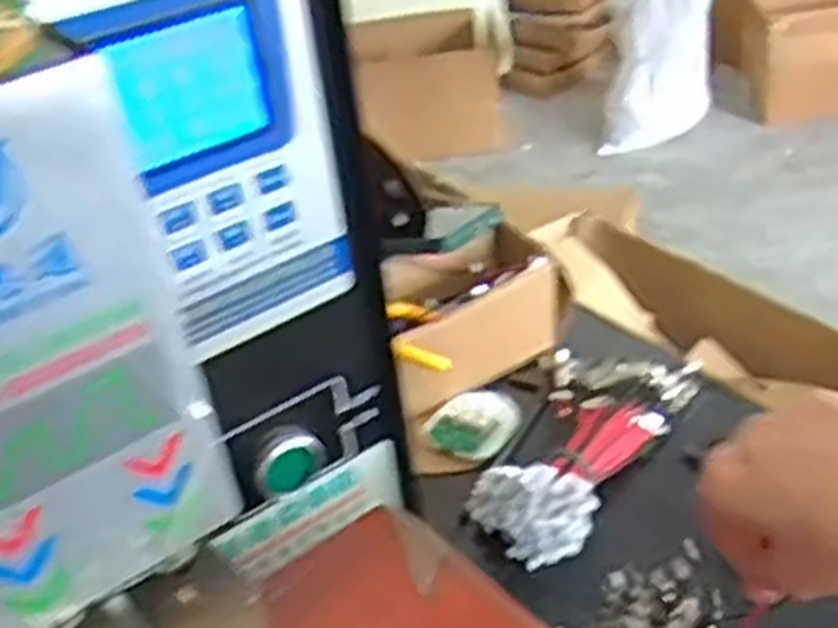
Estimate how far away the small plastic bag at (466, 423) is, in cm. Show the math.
Endpoints: (444, 454), (505, 393)
Physical size ≈ 5.3 cm
Apparent size = √((505 - 444)² + (454 - 393)²) = 86 px
Focal length ≈ 1090 px
Depth = focal length × physical size / apparent size = 1090 × 5.3 / 86 = 67.2 cm
